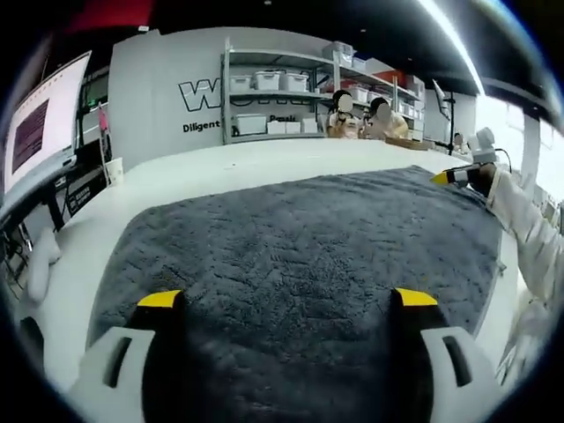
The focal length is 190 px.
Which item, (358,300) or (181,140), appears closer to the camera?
(358,300)

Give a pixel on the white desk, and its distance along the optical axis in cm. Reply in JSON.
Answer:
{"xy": [264, 164], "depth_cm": 46.2}

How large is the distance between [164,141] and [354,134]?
245.4 centimetres

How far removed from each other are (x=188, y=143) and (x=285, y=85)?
1542 millimetres

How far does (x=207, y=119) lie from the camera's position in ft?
7.389

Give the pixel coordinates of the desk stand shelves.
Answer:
[273, 98]

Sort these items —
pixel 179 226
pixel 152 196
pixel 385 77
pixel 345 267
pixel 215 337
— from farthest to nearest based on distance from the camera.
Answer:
1. pixel 385 77
2. pixel 152 196
3. pixel 179 226
4. pixel 345 267
5. pixel 215 337

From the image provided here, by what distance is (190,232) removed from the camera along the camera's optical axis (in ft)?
0.599

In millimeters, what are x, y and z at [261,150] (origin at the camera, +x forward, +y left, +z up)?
(683, 93, 232)

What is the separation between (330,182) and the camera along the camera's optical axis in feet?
1.036

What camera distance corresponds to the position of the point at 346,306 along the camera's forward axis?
0.342 feet

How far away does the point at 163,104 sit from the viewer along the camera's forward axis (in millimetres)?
1846

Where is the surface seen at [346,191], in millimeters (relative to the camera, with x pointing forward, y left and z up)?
(280, -96, 30)

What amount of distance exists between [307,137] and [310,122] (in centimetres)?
24.9

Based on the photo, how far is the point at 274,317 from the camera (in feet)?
0.327

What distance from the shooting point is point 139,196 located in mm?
298

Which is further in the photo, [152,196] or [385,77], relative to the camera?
[385,77]

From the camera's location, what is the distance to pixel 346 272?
0.132 m

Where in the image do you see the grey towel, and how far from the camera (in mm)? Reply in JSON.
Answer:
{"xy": [300, 255], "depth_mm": 153}

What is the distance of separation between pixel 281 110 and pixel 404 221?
115.52 inches

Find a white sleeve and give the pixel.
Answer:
(529, 230)
